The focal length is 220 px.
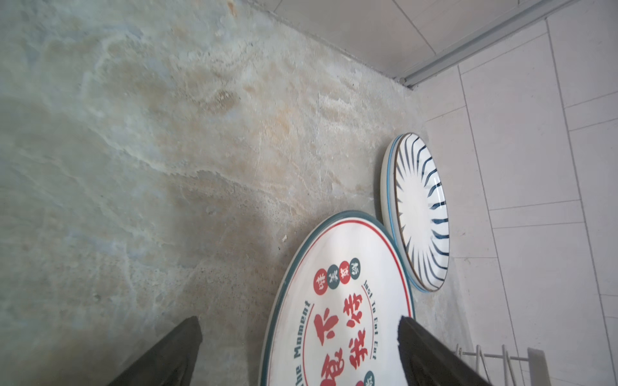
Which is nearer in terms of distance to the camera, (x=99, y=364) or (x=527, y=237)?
(x=99, y=364)

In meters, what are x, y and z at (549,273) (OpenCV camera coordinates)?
(0.485, 0.120, 0.414)

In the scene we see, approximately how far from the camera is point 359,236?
199 millimetres

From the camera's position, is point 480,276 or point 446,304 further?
point 480,276

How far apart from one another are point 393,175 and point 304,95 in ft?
0.41

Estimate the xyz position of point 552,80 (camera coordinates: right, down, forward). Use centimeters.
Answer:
(43.6, -20.2, 37.1)

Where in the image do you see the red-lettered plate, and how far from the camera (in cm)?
(337, 300), 17.9 cm

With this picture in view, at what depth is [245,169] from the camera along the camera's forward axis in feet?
0.47

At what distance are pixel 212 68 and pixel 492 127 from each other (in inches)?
21.14

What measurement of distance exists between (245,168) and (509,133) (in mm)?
533

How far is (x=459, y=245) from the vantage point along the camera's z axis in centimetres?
50.5

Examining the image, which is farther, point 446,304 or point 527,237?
point 527,237

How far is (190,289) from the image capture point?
0.365 ft

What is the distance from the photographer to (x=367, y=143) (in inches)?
10.62

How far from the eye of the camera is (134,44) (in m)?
0.11

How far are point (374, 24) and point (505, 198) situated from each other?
0.41 meters

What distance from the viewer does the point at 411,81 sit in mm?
492

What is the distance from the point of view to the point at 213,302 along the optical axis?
0.386 feet
